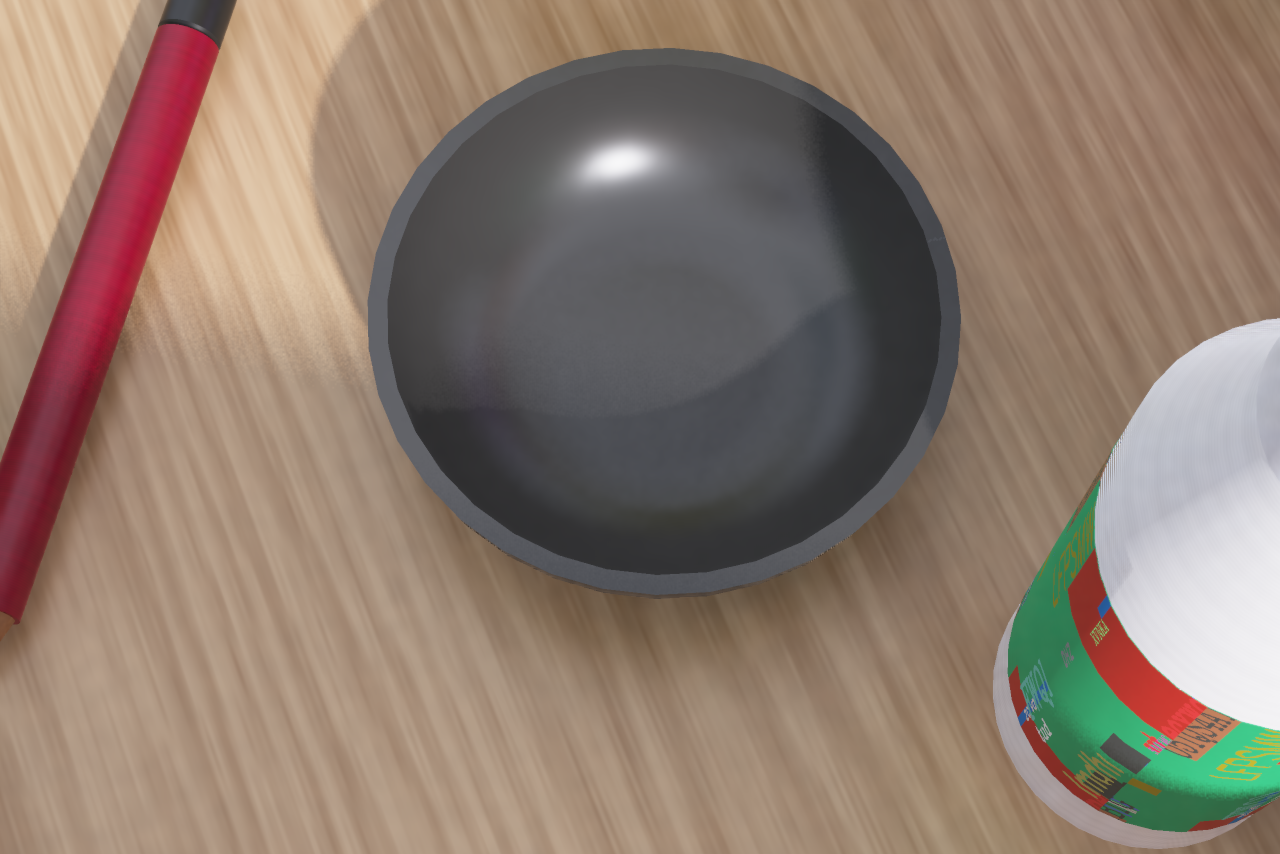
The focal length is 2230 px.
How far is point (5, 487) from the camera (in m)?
0.344
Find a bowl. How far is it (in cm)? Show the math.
Location: (664, 322)
Opposite edges: (471, 113), (857, 529)
Size in the image = √((857 − 471)² + (529 − 113)²) = 567 px
True size ≈ 8.9 cm
Distance from the camera = focal length × true size / size in the image = 2230 × 8.9 / 567 = 35.0 cm
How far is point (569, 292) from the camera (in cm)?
36.3
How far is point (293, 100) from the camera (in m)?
0.380
